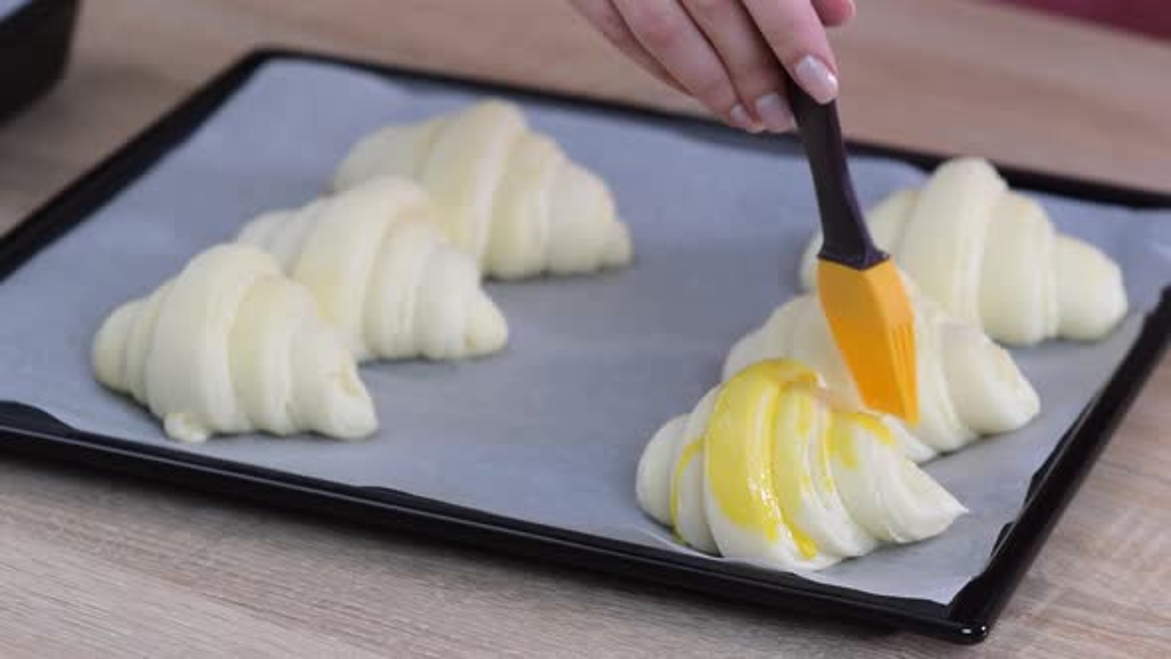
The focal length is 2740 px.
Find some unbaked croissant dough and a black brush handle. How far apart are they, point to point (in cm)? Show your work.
Unbaked croissant dough: pixel (788, 475), depth ~ 88.7 cm
Black brush handle: pixel (832, 183), depth ~ 91.4 cm
Offset in the image plane ~ 9.7 cm
Depth offset = 91.4 - 88.7 = 2.7 cm
Straight-line distance = sqrt(offset in the image plane**2 + depth offset**2) = sqrt(9.7**2 + 2.7**2) = 10.1 cm
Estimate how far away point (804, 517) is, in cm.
88.4
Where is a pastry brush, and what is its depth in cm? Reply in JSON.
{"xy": [856, 274], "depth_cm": 92.8}
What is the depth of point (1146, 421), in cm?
100.1
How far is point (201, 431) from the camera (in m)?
0.98
